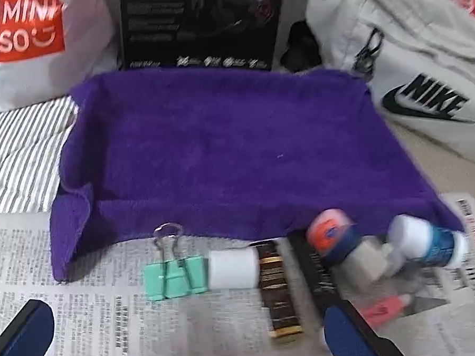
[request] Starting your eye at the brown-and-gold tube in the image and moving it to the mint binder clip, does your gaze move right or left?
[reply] left
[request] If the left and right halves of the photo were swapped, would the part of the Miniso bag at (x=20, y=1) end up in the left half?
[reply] no
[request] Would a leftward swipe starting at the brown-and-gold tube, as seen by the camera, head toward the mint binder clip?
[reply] yes
